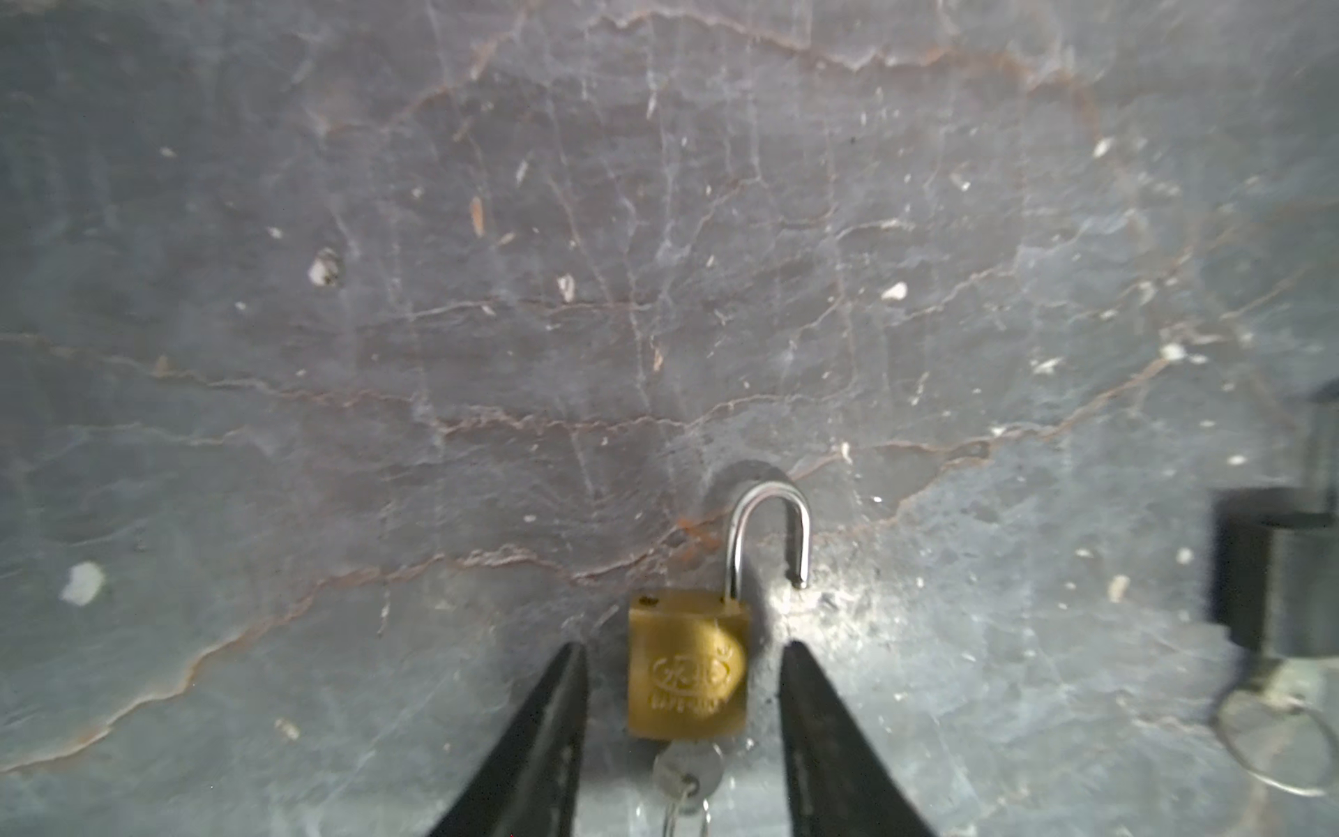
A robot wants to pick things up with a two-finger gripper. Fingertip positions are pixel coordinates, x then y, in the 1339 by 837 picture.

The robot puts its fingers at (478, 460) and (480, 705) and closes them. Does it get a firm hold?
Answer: No

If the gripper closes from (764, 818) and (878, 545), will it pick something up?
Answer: No

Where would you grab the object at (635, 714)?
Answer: [[575, 649], [790, 657]]

